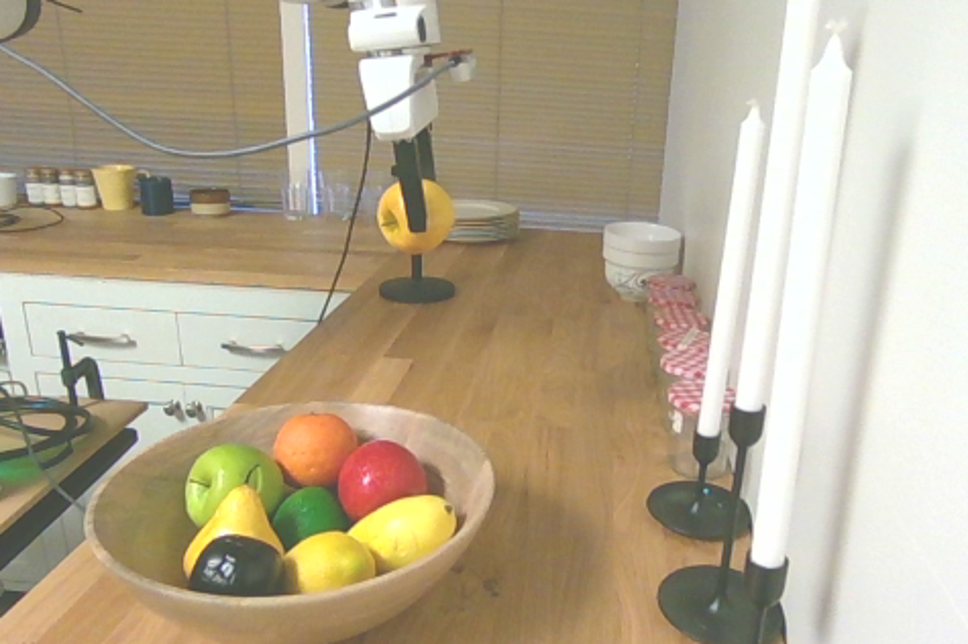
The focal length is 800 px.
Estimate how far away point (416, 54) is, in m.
0.75
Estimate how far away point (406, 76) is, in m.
0.73
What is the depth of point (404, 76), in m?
0.73
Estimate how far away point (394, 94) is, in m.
0.73
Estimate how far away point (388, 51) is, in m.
0.73
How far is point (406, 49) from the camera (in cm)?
73.6
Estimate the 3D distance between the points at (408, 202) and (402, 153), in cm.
5.2
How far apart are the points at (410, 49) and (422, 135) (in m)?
0.14
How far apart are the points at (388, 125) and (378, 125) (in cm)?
1.0
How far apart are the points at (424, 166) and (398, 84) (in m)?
0.16
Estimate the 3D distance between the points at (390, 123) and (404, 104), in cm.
2.2
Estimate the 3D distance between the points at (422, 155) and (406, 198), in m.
0.08
